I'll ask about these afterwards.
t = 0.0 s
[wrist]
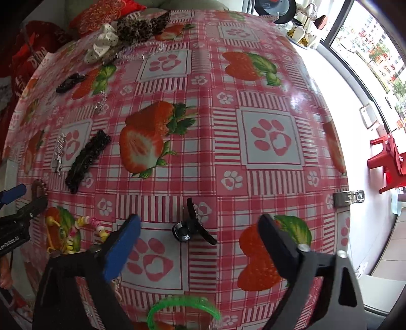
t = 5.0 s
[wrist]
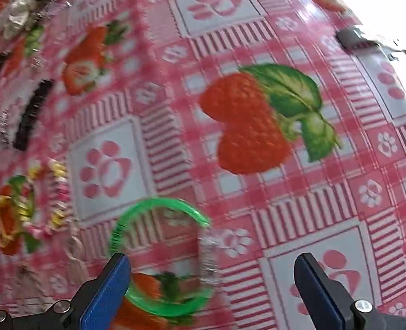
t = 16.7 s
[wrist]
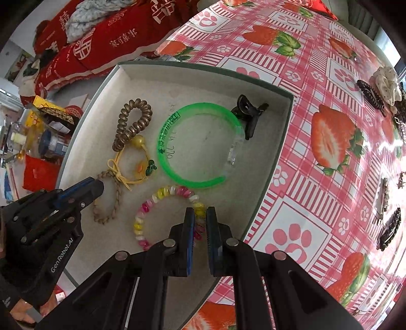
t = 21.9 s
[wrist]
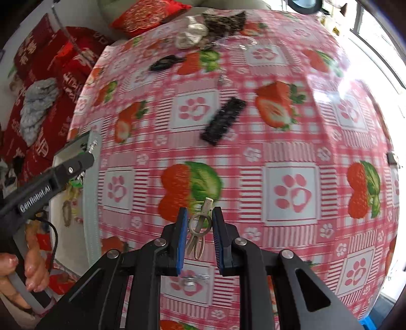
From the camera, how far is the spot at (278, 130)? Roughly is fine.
The camera is separated from the spot at (278, 130) by 17 cm.
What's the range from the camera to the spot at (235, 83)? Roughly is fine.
Looking through the camera, the spot at (235, 83) is about 21 cm away.
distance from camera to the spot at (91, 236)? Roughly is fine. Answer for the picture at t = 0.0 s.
The spot at (91, 236) is at a depth of 13 cm.
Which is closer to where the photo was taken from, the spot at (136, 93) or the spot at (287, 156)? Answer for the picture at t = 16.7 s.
Of the two, the spot at (136, 93) and the spot at (287, 156), the one nearest the camera is the spot at (287, 156).
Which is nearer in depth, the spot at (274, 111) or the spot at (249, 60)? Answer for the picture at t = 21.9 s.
Comparing the spot at (274, 111) with the spot at (249, 60), the nearer to the camera is the spot at (274, 111).
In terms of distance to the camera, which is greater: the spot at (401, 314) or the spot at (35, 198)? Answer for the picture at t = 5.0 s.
Of the pair the spot at (401, 314) and the spot at (35, 198), the one farther out is the spot at (35, 198).
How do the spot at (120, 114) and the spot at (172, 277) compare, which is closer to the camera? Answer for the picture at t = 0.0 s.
Between the spot at (172, 277) and the spot at (120, 114), the nearer to the camera turns out to be the spot at (172, 277).
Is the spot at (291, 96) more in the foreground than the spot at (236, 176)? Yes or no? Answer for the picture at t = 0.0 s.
No
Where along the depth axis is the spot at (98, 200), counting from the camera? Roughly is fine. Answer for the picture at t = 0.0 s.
The distance between the lens and the spot at (98, 200) is 14 cm.
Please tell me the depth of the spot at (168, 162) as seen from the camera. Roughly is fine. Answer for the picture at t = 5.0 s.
The distance between the camera and the spot at (168, 162) comes out to 17 cm.
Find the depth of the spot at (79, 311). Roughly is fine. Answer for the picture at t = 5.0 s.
Measured from the camera, the spot at (79, 311) is 6 cm away.
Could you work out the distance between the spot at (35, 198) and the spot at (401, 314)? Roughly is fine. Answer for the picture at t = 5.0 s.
The estimated distance from the spot at (401, 314) to the spot at (35, 198) is 32 cm.
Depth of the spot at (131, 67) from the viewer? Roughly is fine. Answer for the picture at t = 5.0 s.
In camera coordinates, the spot at (131, 67) has a depth of 19 cm.
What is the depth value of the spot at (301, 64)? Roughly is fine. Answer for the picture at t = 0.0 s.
From the lens, the spot at (301, 64) is about 19 cm away.
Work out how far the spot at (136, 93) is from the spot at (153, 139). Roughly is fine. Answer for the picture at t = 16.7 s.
The 3D distance between the spot at (136, 93) and the spot at (153, 139) comes to 8 cm.
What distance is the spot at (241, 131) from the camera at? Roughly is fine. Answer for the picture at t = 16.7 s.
The distance between the lens and the spot at (241, 131) is 12 cm.
